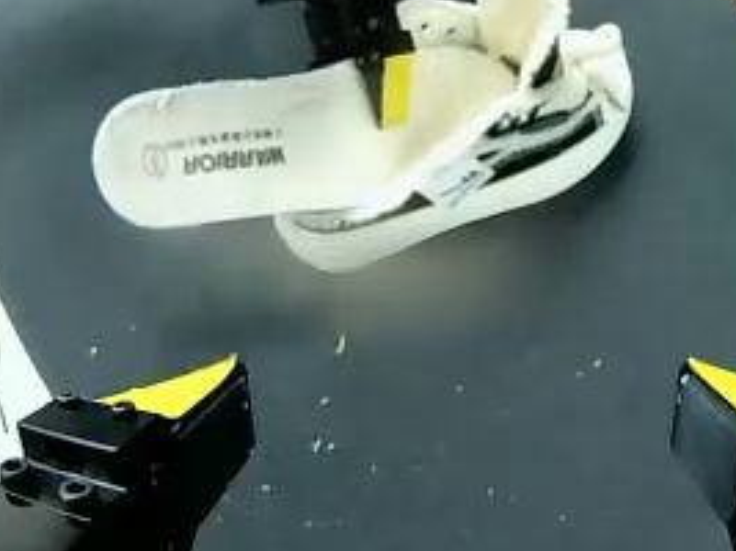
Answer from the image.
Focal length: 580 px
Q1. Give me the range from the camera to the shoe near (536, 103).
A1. 0.288 metres.

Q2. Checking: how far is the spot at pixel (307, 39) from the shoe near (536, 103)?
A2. 0.201 metres.

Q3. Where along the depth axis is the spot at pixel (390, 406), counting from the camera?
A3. 0.312 metres.

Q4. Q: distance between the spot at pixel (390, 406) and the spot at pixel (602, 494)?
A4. 0.129 metres.

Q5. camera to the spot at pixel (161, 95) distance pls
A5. 0.235 metres.

